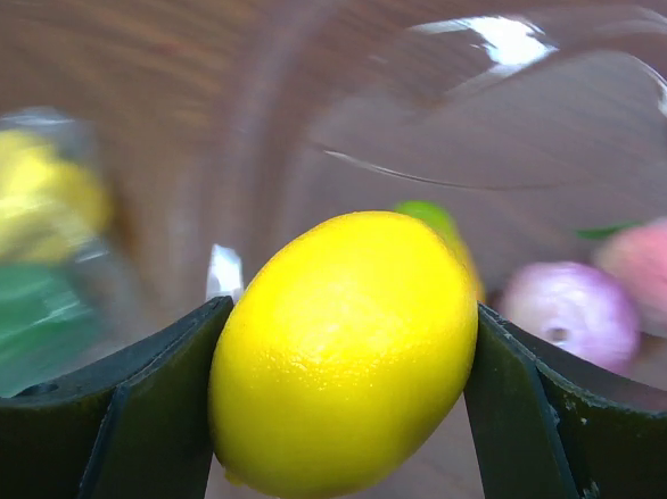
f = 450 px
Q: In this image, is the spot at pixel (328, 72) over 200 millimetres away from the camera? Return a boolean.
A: True
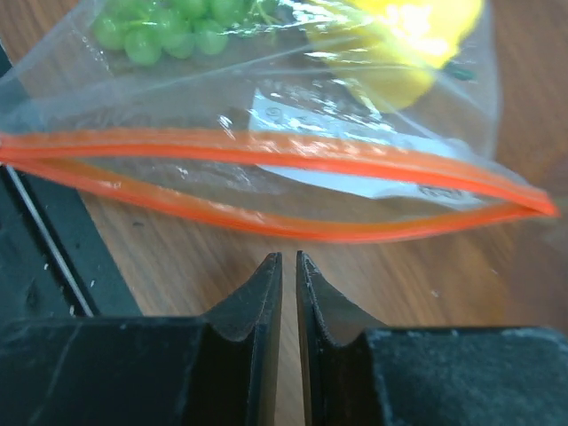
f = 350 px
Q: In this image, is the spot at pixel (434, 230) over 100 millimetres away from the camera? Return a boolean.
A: True
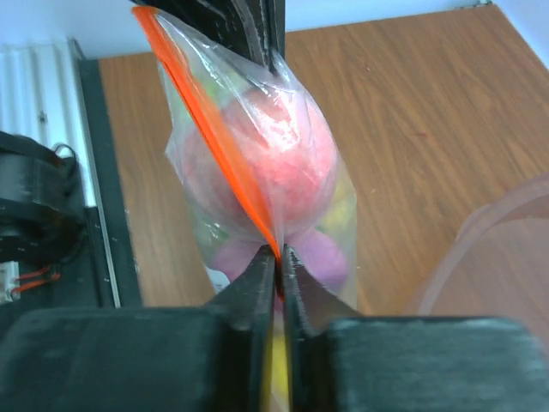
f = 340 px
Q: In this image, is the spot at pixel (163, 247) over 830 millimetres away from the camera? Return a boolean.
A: False
